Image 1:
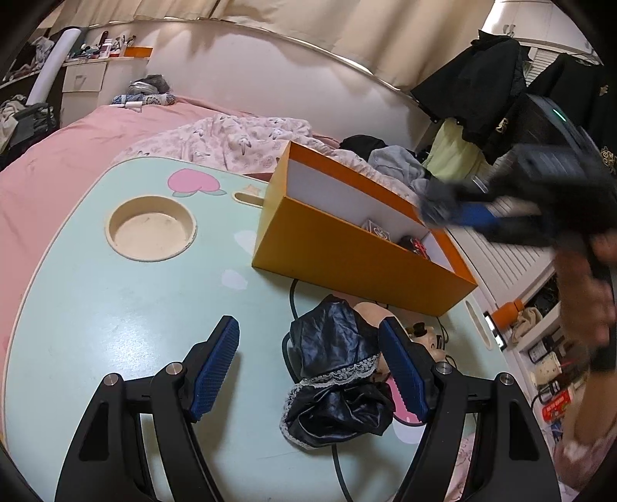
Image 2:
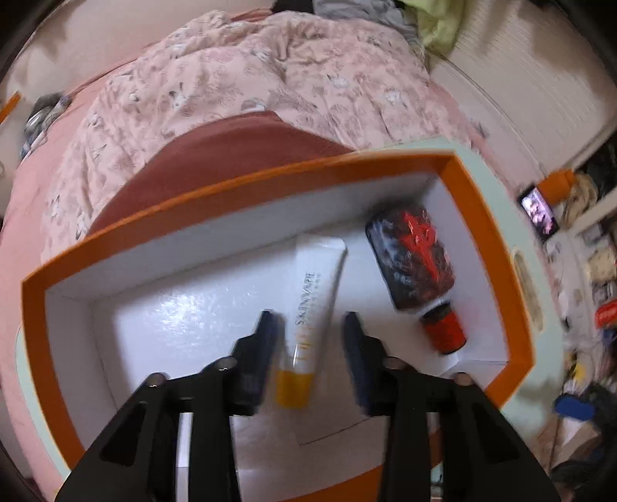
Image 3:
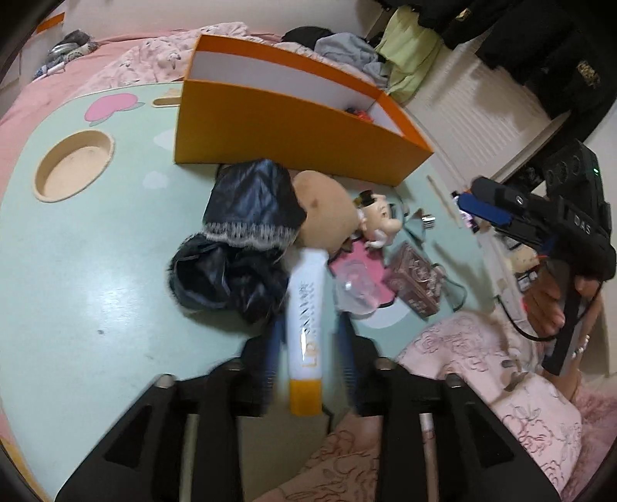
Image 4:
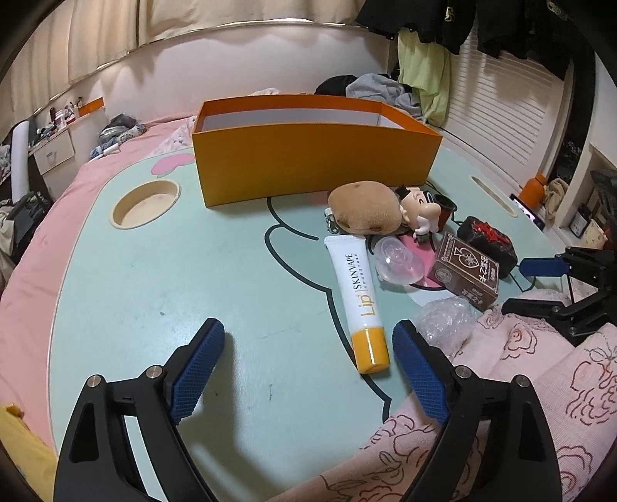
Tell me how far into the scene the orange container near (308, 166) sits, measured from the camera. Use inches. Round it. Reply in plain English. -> It's roughly 7 inches from the lens.
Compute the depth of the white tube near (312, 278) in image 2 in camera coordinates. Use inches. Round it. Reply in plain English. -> 5 inches, roughly.
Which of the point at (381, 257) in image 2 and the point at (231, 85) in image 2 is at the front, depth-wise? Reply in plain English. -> That's the point at (381, 257) in image 2.
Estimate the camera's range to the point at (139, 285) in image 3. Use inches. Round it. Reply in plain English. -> Around 4 inches.
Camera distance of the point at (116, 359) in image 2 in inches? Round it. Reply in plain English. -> Roughly 4 inches from the viewpoint.
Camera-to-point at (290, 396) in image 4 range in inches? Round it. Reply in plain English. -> 4 inches or so.
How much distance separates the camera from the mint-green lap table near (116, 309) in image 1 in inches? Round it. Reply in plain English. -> Roughly 4 inches.
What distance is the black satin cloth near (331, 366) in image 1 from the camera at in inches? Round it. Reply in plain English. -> It's 4 inches away.
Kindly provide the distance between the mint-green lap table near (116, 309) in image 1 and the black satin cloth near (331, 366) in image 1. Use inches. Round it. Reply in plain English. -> About 5 inches.
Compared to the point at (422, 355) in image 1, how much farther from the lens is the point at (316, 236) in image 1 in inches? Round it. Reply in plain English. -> 3 inches.
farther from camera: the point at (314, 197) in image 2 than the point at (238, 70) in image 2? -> no
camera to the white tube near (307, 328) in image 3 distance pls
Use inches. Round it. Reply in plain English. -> Estimated at 5 inches.
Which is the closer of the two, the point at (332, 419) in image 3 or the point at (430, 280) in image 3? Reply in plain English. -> That's the point at (332, 419) in image 3.
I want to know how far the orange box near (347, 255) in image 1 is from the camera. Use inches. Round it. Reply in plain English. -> Looks like 7 inches.
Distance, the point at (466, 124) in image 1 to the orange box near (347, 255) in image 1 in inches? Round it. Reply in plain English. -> Approximately 40 inches.
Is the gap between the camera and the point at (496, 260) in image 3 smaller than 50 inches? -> yes
